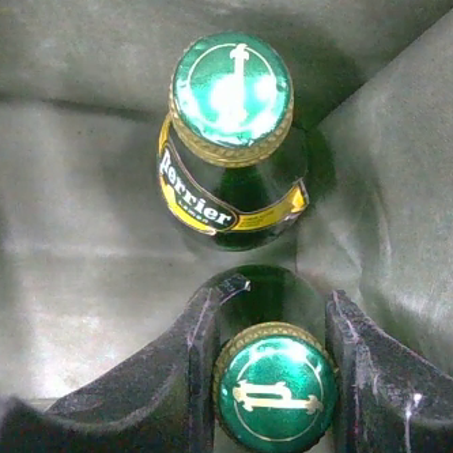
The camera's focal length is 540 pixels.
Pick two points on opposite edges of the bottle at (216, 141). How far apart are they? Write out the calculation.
Physical size ≈ 4.9 cm
Edges: (160, 143), (305, 139)
Size in the image = √((305 - 160)² + (143 - 139)²) = 145 px
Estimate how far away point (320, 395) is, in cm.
10.8
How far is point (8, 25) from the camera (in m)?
0.19
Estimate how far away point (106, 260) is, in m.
0.29
